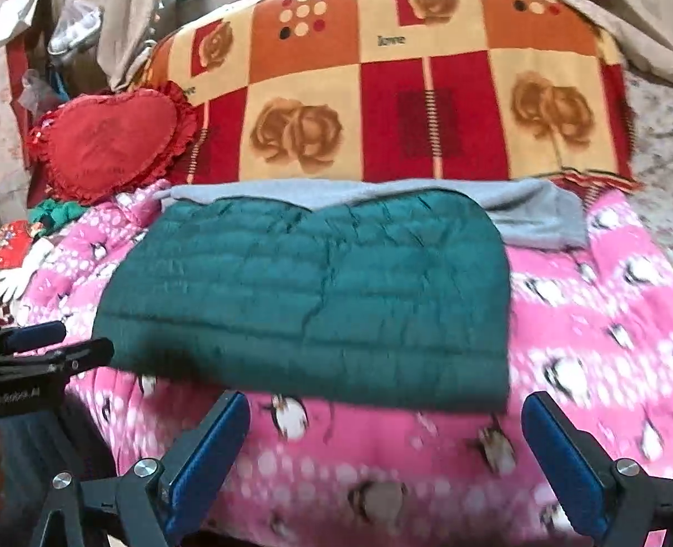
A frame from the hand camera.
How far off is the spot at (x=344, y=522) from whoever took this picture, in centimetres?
Somewhere near 25.4 cm.
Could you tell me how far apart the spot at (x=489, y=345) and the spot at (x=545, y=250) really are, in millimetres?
I get 308 mm.
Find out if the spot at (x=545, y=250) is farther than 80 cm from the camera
nope
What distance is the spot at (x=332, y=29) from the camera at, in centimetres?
Depth: 61.5 cm.
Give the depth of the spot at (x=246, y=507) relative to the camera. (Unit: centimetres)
Somewhere near 28.2 cm.
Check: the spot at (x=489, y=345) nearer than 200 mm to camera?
nope
